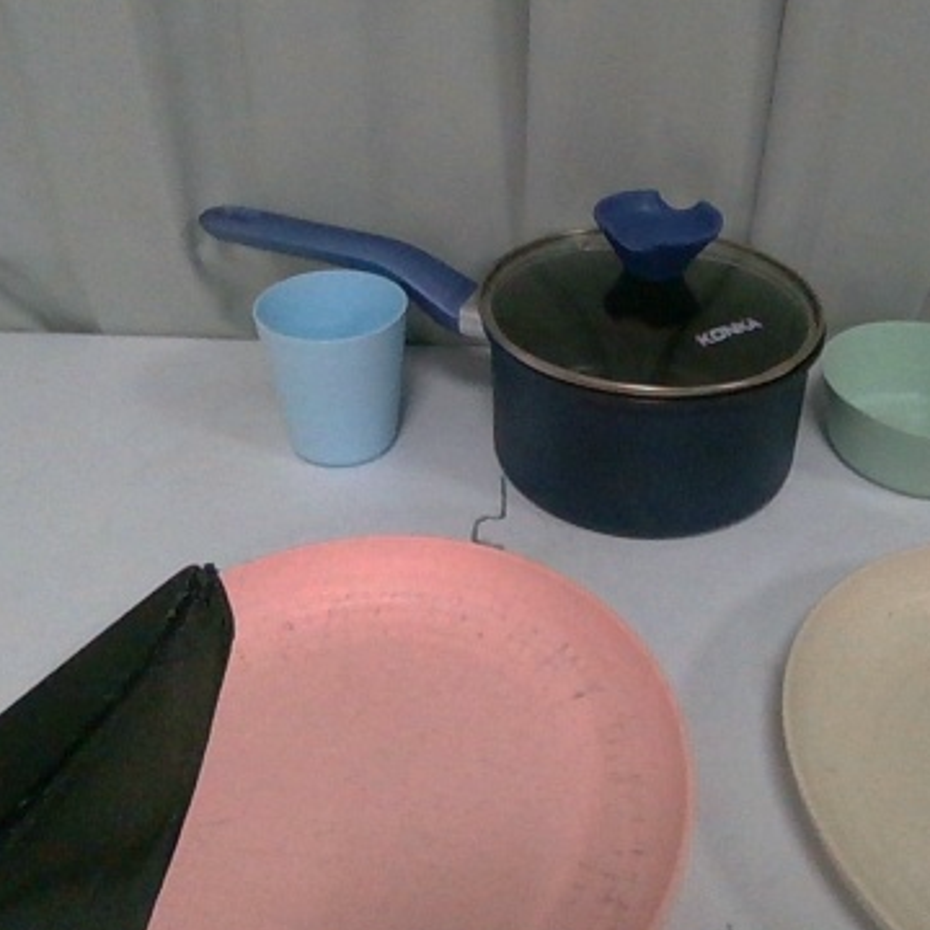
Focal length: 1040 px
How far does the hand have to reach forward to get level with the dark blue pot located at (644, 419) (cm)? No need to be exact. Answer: ~30 centimeters.
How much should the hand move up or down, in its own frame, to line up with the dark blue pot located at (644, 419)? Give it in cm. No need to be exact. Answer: Down by 18 centimeters.
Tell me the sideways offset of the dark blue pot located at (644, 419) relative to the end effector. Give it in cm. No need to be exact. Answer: Right by 4 centimeters.
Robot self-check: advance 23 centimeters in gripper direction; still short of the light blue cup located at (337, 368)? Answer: Yes.
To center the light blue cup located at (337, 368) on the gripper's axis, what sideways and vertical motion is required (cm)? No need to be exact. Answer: Left by 10 centimeters and down by 18 centimeters.
